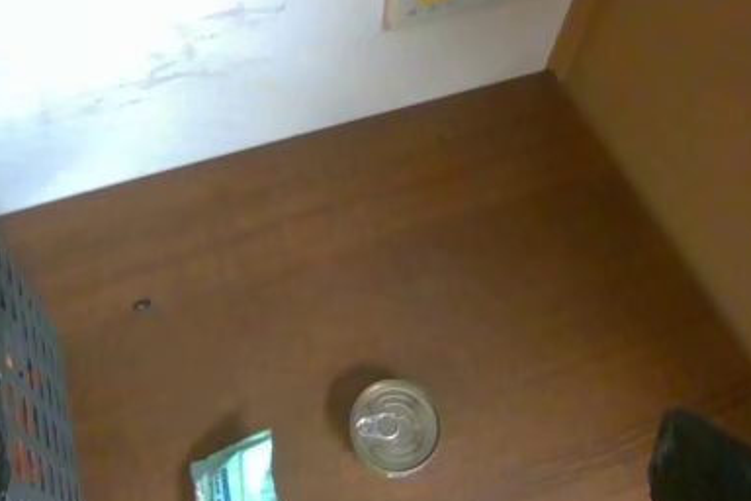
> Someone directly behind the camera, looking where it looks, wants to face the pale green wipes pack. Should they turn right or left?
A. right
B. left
B
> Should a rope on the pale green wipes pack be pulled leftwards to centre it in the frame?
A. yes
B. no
B
